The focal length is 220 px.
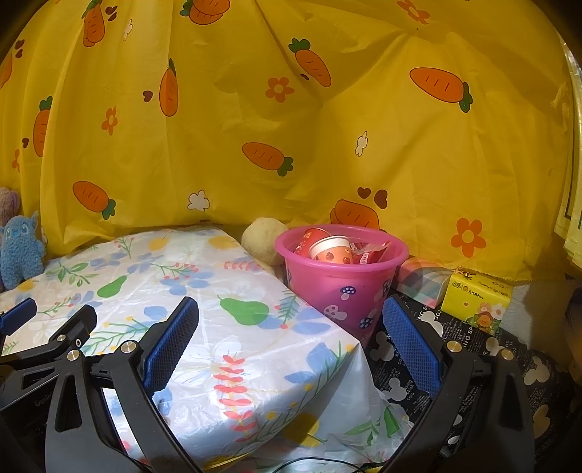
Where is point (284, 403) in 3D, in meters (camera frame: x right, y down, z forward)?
(-0.004, 0.175, 0.191)

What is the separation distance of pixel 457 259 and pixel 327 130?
52.4 centimetres

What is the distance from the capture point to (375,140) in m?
0.502

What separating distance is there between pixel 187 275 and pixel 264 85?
0.558 m

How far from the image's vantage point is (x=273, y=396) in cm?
19.2

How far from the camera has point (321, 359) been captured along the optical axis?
24.1 cm

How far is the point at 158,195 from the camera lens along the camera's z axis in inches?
20.47

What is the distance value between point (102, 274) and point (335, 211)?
653 mm

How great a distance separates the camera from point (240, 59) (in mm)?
490

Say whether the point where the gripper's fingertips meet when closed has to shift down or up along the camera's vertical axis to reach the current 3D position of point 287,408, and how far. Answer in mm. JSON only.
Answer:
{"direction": "down", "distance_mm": 147}

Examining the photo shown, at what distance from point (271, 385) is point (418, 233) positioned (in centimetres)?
46.1

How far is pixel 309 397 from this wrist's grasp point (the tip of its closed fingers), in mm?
171

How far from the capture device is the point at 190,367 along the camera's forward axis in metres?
0.217

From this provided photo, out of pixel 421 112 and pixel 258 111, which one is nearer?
pixel 421 112

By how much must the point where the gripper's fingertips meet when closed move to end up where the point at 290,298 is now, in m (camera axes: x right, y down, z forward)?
(0.002, 0.062, 0.231)

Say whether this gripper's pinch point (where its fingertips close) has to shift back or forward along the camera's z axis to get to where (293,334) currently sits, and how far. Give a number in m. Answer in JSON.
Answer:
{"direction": "forward", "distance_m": 0.155}

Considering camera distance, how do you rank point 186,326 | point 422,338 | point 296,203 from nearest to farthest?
point 422,338
point 186,326
point 296,203

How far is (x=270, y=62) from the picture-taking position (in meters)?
0.500

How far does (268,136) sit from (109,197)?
527 mm

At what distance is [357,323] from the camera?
1.134 ft

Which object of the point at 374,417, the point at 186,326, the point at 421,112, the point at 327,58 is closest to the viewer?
the point at 186,326

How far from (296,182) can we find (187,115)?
0.409 m

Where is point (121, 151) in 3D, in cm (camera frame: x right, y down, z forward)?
(-44.8, -23.3, 44.5)

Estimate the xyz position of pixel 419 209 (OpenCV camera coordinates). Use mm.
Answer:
(308, -68, 464)

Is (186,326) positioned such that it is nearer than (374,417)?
Yes

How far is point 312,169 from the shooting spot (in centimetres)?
71.6
